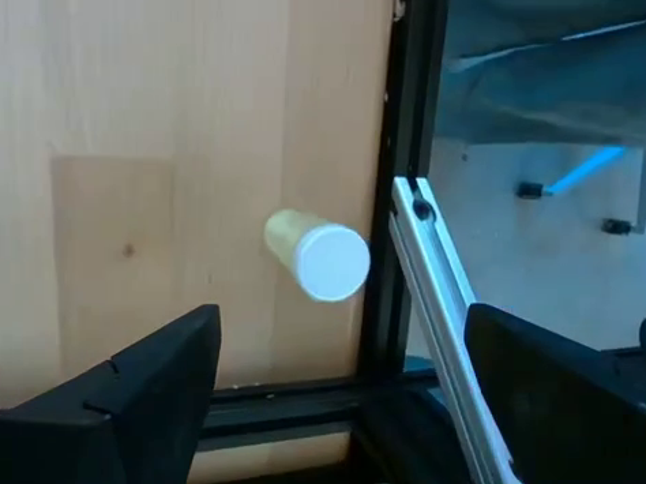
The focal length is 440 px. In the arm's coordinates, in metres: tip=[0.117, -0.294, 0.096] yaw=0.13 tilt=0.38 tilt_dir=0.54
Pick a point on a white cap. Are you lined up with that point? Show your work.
White cap: at (330, 254)
Going straight down, the gripper lands at: (243, 248)
Error right in the image ≈ 0.016 m
Error up in the image ≈ 0.009 m
Image right, in the arm's axes = (cos(yaw), sin(yaw)) = (cos(0.13), sin(0.13)) = (0.992, 0.130)
Image up, in the arm's axes = (-sin(yaw), cos(yaw)) = (-0.130, 0.992)
Move = error right · image right + error up · image up = 0.016 · (0.992, 0.130) + 0.009 · (-0.130, 0.992) = (0.015, 0.011) m
Goal = tip + move = (0.117, -0.294) + (0.015, 0.011) = (0.132, -0.283) m
Distance to move = √(0.015² + 0.011²) = 0.019 m
Lined up (within 0.02 m)? 0.019 < 0.02, so yes
